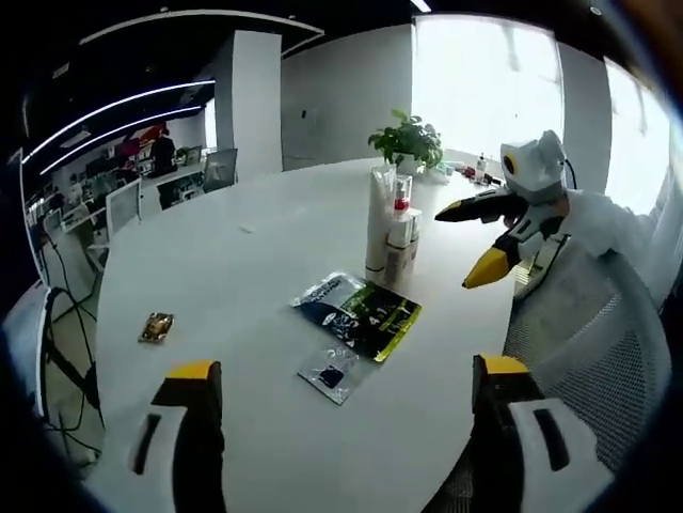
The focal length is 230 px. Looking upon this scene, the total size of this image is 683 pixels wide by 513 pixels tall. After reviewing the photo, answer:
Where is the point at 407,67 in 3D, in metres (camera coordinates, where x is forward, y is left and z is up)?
(1.862, -0.703, 2.188)

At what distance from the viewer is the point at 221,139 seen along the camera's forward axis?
2425 mm

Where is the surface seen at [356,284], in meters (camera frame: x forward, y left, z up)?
(0.354, -0.016, -0.044)

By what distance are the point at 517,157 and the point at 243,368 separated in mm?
387

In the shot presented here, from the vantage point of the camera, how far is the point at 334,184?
0.91 meters

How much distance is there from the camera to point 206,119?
12.206ft

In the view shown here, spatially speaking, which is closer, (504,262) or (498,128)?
(504,262)

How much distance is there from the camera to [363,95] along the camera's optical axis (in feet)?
7.70

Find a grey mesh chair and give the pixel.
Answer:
(598, 342)

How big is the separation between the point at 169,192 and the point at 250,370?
8.879 feet

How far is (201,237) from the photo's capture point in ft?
1.65

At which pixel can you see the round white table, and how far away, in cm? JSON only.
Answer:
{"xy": [213, 267], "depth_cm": 39.3}

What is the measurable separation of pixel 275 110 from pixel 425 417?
3275mm

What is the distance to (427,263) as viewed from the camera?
41.3 centimetres

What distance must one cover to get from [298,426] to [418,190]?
2.907 ft

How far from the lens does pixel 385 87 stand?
83.90 inches

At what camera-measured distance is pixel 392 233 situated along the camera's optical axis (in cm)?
30.1

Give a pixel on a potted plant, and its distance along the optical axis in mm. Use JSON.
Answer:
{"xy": [408, 139], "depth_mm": 957}

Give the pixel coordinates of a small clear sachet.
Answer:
[332,370]

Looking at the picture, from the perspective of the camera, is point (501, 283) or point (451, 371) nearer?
point (451, 371)

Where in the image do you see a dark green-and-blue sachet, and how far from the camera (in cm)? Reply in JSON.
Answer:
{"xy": [358, 313], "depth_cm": 30.2}

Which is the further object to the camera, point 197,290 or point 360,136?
point 360,136
